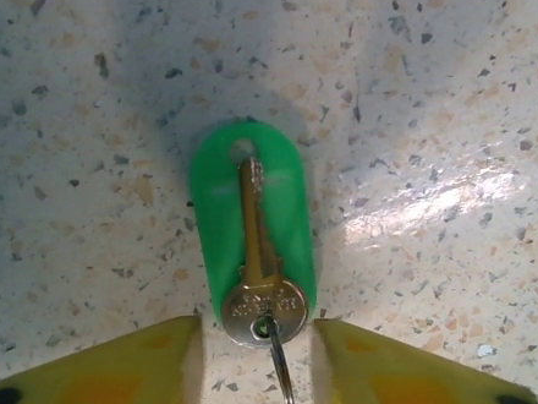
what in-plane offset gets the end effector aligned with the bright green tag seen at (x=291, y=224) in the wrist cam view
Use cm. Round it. Right by 1 centimetre, up by 2 centimetres
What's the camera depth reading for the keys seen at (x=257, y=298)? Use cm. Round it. 10 centimetres
